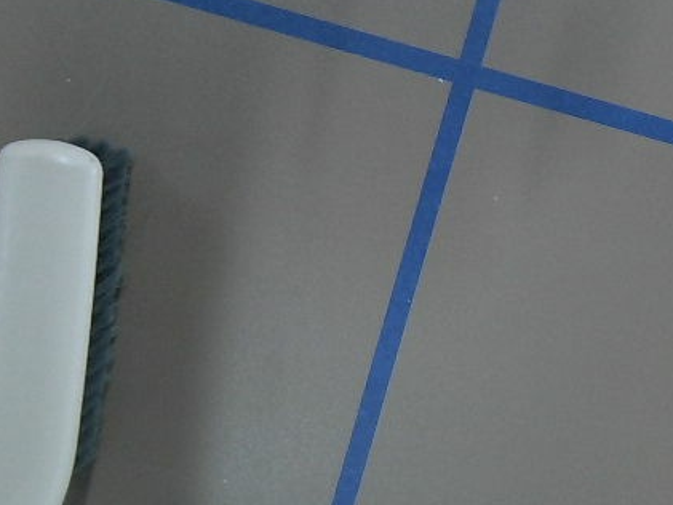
[request] What is the true 3D distance from pixel column 573, row 472 to pixel column 75, row 48 (cm)? Reply in plain English.
[reply] Just about 29 cm.
[request] Does pixel column 218, row 344 or pixel column 98, row 176 sit farther from the camera? Reply in plain English.
[reply] Pixel column 218, row 344 is the farther one.
[request] How far off is pixel column 75, row 48 from whoever took this picture (cm)? Reply in plain English.
[reply] Roughly 32 cm from the viewpoint.
[request] How much distance separates the camera from pixel column 573, row 472 (cm)? Reply in plain English.
[reply] About 34 cm.
